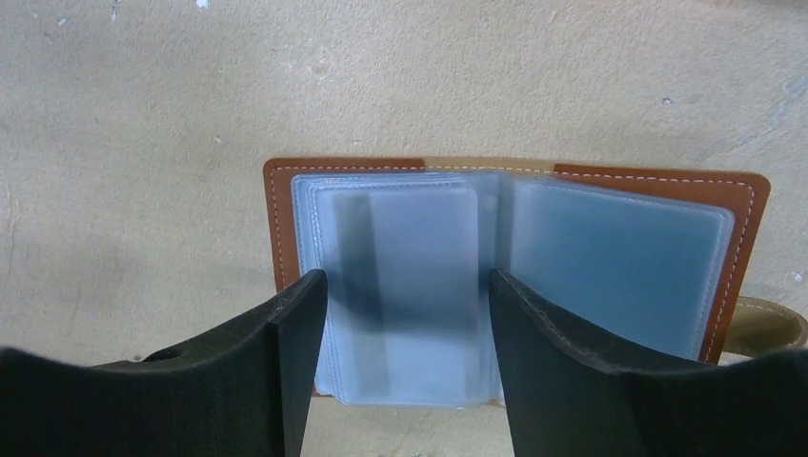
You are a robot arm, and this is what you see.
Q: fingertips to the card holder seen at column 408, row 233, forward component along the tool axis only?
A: 0.9 cm.
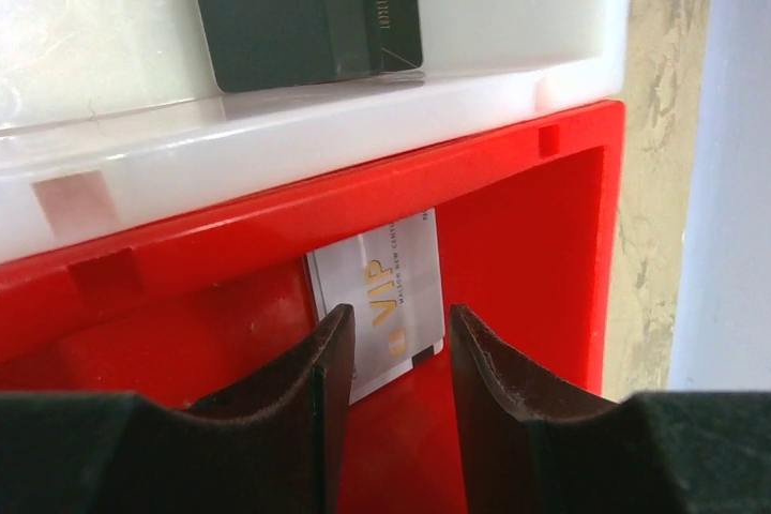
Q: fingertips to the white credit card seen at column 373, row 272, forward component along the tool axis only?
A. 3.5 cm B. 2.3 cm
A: B
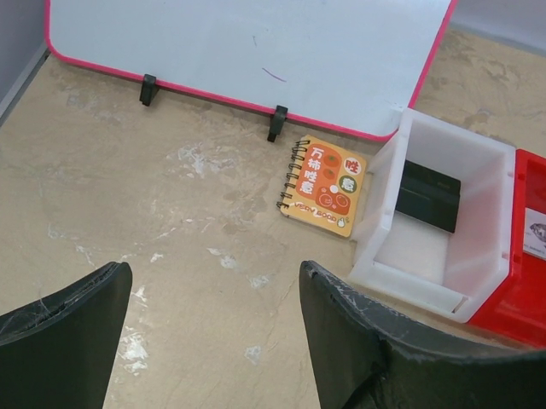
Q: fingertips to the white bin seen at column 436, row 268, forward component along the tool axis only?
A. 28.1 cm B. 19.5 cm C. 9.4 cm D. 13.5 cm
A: D
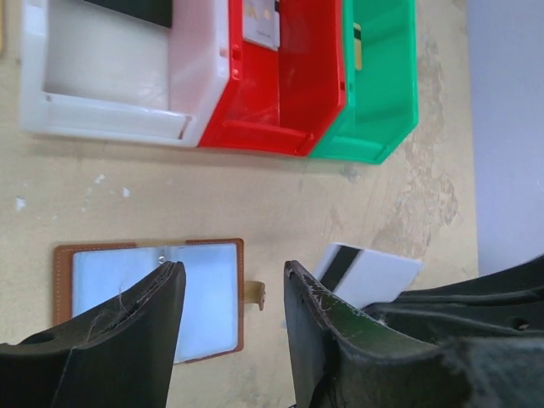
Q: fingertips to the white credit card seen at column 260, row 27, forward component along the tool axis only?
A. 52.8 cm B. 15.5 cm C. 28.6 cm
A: C
